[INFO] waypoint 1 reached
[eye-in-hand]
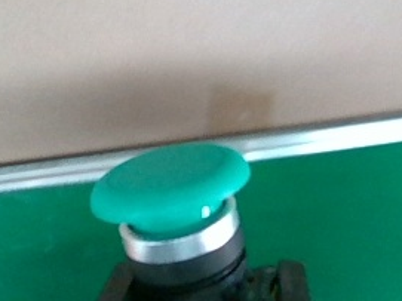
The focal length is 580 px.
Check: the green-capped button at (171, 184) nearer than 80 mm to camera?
no
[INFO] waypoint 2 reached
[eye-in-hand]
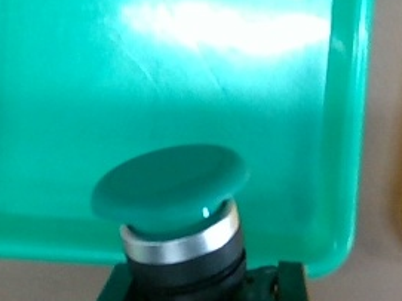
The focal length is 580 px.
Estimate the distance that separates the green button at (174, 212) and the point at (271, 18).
I'd say 237 mm.
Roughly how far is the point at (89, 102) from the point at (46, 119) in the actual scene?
~29 mm
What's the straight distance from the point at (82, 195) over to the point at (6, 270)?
69 mm
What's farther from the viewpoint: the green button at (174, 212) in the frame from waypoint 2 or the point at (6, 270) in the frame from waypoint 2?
That would be the point at (6, 270) in the frame from waypoint 2.
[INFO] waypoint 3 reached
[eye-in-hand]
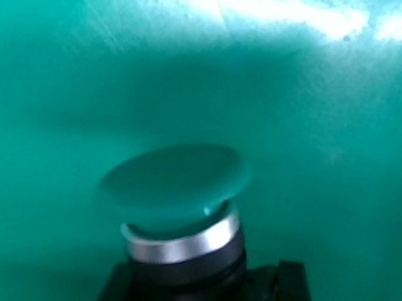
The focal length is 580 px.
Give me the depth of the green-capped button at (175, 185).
I'd estimate 141 mm.
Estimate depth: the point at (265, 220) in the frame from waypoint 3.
About 192 mm.
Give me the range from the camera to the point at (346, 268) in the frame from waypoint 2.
About 368 mm.
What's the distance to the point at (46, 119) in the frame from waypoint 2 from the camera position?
Its depth is about 366 mm.
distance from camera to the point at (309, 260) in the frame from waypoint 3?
It's 193 mm away.
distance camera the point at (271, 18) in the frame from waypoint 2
The camera is 347 mm from the point at (271, 18) in the frame from waypoint 2.
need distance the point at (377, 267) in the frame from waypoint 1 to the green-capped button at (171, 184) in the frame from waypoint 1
Estimated: 102 mm.
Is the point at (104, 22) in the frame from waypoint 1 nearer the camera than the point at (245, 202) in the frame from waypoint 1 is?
no
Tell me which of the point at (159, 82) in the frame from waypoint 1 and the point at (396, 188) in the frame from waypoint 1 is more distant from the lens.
It would be the point at (159, 82) in the frame from waypoint 1.
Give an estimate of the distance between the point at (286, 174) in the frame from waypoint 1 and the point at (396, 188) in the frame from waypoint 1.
They're about 39 mm apart.
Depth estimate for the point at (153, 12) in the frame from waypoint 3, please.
Roughly 182 mm.
